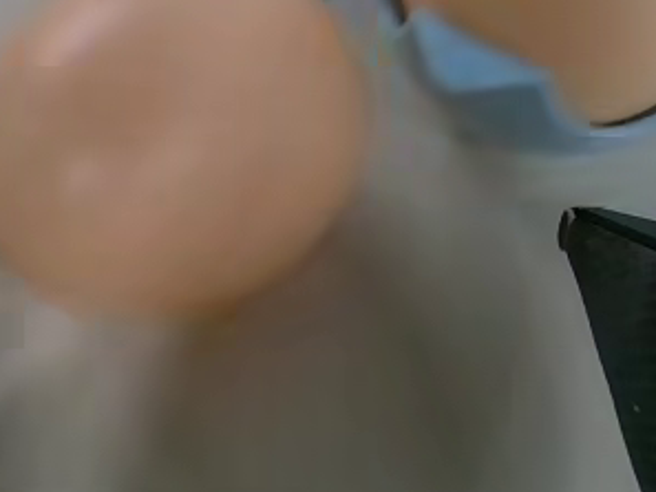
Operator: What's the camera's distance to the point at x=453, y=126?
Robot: 0.134 m
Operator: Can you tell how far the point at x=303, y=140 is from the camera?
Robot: 0.109 m
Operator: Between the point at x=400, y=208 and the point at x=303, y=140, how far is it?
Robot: 0.022 m
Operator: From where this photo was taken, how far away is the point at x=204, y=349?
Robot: 0.114 m
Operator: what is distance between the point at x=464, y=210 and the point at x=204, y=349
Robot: 0.041 m
